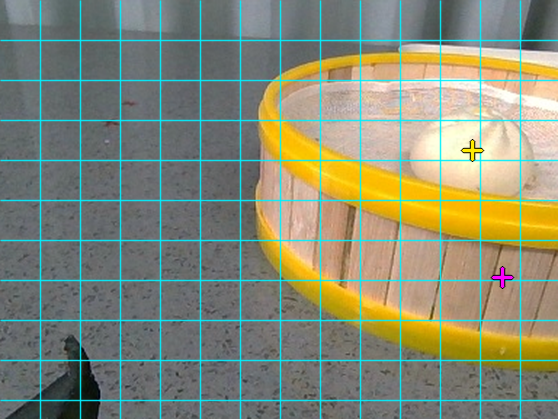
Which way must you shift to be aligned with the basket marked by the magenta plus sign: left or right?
Right

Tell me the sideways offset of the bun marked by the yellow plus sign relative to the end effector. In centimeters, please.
7.8cm to the right

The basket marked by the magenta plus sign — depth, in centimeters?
19.9cm

